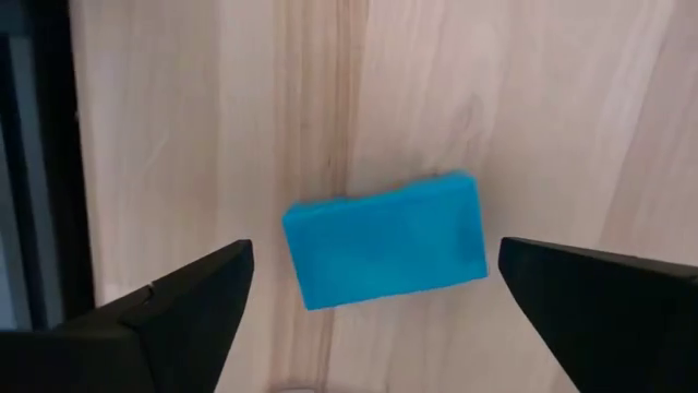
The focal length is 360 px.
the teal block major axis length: 2.4 in
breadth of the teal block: 1.3 in
